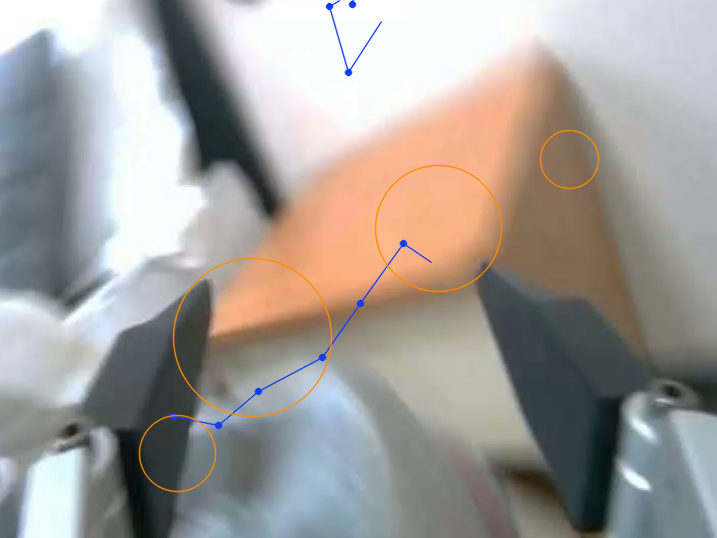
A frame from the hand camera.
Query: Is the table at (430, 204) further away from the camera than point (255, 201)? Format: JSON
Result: {"answer": false}
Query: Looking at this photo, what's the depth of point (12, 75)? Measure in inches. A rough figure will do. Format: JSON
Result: {"answer_in": 24}
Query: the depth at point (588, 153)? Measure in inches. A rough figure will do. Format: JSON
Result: {"answer_in": 25}
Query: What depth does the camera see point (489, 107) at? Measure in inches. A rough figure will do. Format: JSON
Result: {"answer_in": 23}
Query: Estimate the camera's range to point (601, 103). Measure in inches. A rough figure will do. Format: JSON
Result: {"answer_in": 24}
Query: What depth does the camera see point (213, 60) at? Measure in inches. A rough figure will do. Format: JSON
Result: {"answer_in": 31}
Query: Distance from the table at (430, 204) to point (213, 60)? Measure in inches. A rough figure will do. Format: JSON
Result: {"answer_in": 19}
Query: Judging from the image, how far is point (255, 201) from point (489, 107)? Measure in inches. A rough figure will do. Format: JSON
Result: {"answer_in": 16}
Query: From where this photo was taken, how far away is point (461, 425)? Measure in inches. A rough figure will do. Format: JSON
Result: {"answer_in": 19}
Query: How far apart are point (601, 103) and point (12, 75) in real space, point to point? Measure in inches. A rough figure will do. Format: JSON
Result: {"answer_in": 29}
